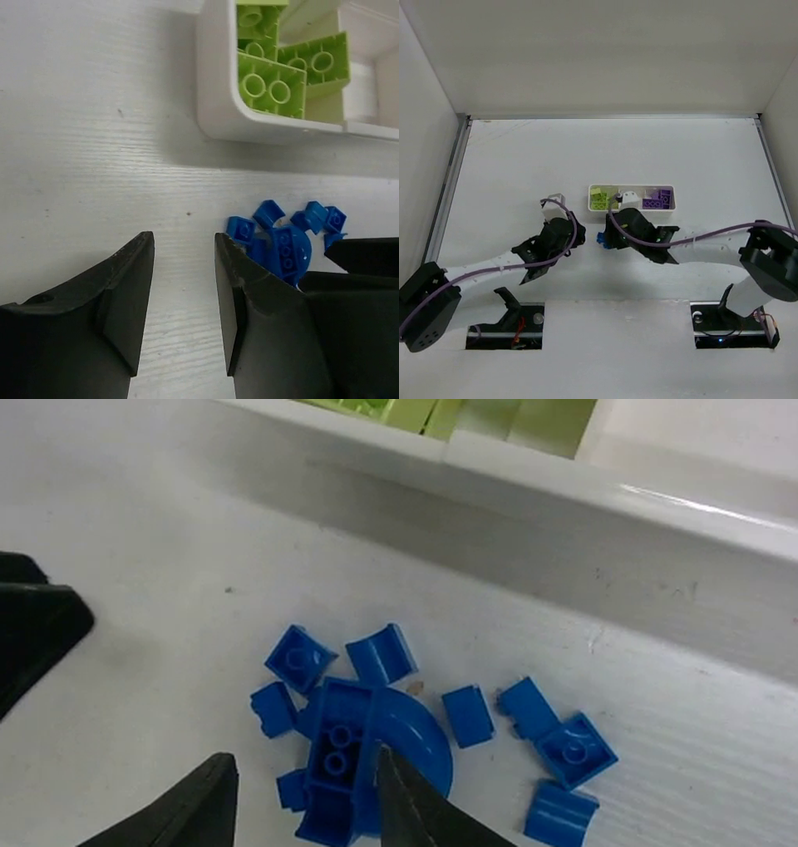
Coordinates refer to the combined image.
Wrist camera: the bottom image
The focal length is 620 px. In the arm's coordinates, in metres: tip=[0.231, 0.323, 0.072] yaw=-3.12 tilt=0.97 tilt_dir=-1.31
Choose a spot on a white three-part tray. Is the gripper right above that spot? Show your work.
White three-part tray: at (339, 415)
Where the gripper would land: (341, 757)
Offset right in the image ≈ 0.016 m
Offset up in the image ≈ 0.075 m
Image right, in the arm's axes = (cos(yaw), sin(yaw)) = (cos(-3.12), sin(-3.12)) = (-1.000, -0.022)
Image up, in the arm's axes = (-sin(yaw), cos(yaw)) = (0.022, -1.000)
Move = offset right × image right + offset up × image up = 0.016 × (-1.000, -0.022) + 0.075 × (0.022, -1.000) = (-0.014, -0.075) m
Target = tip + move = (0.231, 0.323) + (-0.014, -0.075) = (0.217, 0.248) m
Length of the move = √((-0.014)² + (-0.075)²) = 0.076 m
Lined up (within 0.02 m)? 0.076 ≥ 0.02, so no
